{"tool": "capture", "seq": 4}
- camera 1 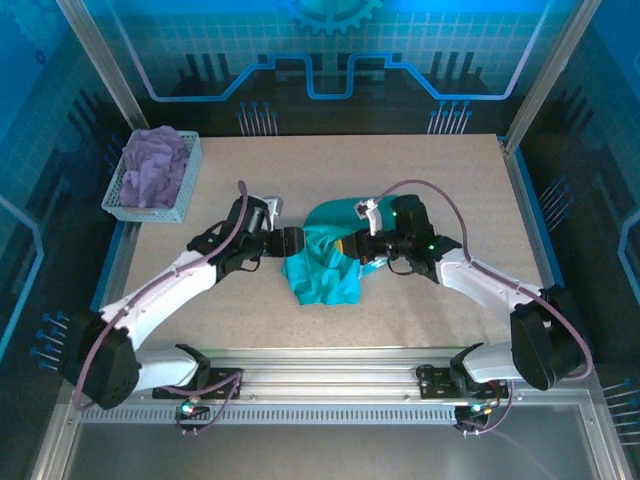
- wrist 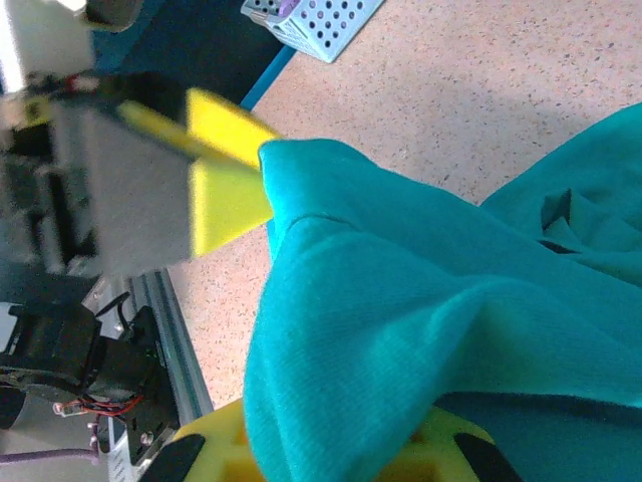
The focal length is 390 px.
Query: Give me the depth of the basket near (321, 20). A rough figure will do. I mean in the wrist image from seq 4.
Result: 47 cm
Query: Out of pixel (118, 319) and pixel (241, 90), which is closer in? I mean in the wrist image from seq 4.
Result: pixel (118, 319)
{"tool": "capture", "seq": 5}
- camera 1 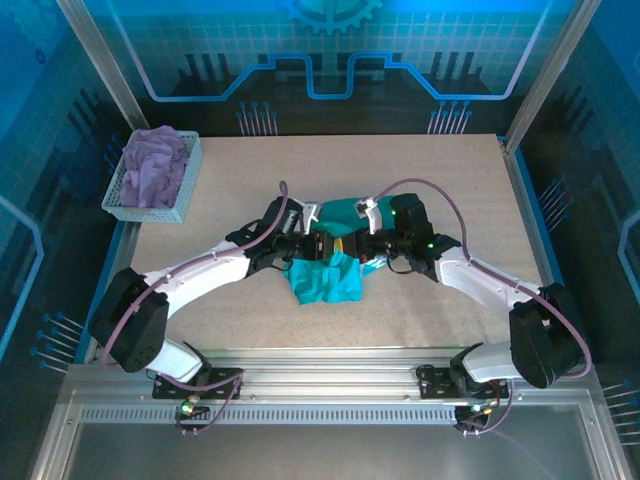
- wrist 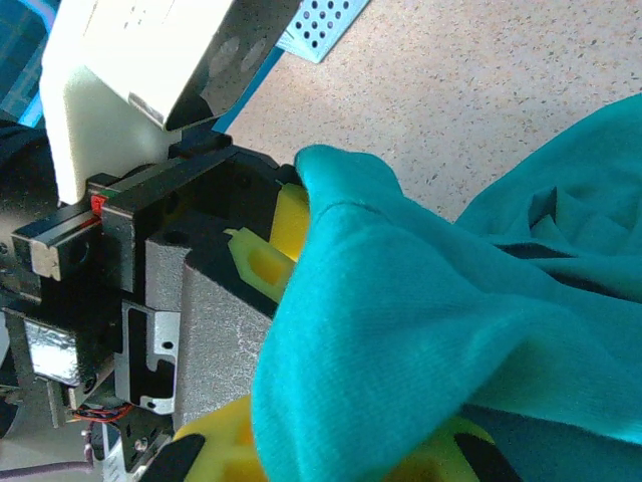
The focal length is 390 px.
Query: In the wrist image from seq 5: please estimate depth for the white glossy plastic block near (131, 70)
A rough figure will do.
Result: 9 cm
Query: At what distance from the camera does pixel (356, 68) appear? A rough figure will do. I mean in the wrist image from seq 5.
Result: 45 cm
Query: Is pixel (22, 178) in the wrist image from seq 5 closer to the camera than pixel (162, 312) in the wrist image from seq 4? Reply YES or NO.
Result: YES
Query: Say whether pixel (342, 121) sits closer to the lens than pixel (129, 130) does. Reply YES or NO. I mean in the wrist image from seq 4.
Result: NO
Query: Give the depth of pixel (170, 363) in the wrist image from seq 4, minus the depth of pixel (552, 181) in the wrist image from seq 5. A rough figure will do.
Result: 23 cm
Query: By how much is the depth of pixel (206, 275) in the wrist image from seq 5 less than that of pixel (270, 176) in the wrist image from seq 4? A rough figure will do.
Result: 3 cm
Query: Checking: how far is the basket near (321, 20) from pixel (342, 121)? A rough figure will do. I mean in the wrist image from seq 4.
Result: 14 cm
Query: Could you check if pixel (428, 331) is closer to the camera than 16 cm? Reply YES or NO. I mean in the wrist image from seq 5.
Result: YES
